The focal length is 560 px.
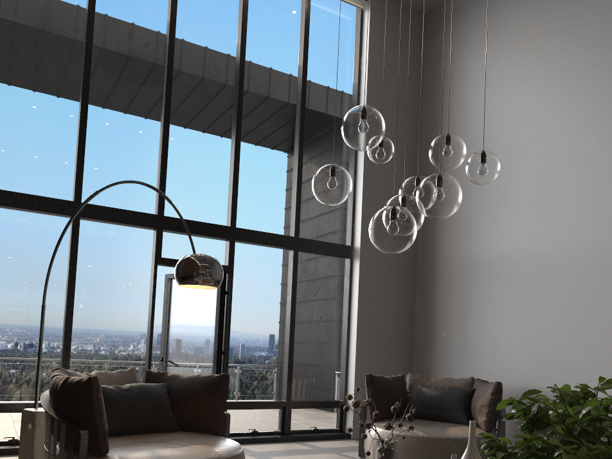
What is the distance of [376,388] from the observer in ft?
18.9

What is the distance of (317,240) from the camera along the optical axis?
24.3 ft

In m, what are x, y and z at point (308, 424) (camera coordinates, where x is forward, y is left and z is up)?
(6.88, -0.03, -2.47)

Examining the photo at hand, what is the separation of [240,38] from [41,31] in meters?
2.20

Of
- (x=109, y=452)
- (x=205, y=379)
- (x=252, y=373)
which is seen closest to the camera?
(x=109, y=452)

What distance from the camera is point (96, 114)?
6.28 m

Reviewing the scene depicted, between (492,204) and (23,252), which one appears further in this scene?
(492,204)

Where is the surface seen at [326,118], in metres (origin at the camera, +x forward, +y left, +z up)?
(7.78, -0.28, 1.45)

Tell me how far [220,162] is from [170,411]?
135 inches

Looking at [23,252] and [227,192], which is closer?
[23,252]

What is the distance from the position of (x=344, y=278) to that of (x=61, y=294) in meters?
3.49

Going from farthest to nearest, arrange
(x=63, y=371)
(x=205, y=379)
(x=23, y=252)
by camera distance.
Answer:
(x=23, y=252) → (x=205, y=379) → (x=63, y=371)

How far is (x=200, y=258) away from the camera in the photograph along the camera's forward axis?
363 centimetres

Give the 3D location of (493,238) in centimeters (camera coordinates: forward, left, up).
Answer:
(669, -222, -11)

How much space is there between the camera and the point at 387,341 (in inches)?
291

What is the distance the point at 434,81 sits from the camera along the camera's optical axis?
816 centimetres

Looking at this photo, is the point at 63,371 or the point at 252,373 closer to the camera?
the point at 63,371

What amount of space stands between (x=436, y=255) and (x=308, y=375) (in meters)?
2.33

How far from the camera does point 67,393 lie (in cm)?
349

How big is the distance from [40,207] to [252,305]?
2.52 meters

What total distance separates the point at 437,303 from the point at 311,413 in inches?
85.9

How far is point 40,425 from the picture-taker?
172 inches

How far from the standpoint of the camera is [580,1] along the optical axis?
6.26 meters
